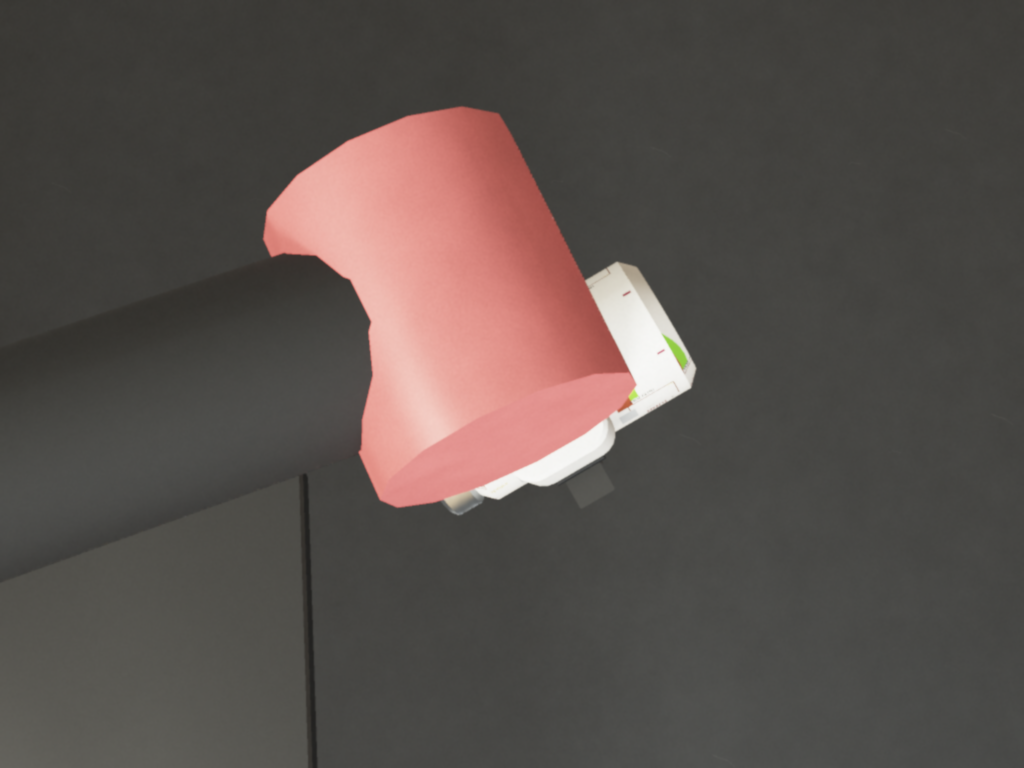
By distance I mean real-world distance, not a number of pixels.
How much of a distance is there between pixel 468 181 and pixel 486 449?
3.06 inches

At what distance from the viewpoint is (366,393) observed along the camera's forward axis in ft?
1.51

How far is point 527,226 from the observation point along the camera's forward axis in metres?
0.47

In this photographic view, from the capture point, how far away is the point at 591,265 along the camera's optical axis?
1.75 metres

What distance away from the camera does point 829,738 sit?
160.6cm

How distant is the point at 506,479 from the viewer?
69.8 cm

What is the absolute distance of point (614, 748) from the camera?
5.256 ft

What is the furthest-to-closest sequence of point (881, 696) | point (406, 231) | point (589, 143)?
point (589, 143) → point (881, 696) → point (406, 231)

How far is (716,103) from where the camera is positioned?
1805 mm

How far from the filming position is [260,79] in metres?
1.81

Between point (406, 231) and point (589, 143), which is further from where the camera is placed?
point (589, 143)

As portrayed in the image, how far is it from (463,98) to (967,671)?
31.79 inches

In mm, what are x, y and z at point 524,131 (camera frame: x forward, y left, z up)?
(1794, -14, 277)

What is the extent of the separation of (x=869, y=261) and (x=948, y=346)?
0.12 metres

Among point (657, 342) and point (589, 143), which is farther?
point (589, 143)

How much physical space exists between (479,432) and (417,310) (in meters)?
0.04

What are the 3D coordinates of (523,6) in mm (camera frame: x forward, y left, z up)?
(1839, -13, 425)

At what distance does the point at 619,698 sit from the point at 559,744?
0.07 metres

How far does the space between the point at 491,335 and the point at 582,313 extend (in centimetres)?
3.2

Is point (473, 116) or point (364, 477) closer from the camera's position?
point (473, 116)

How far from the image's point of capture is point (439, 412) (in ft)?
1.46

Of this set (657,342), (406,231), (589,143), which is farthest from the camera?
(589,143)

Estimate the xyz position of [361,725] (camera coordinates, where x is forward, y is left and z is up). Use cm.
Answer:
(160.7, 14.8, -33.6)
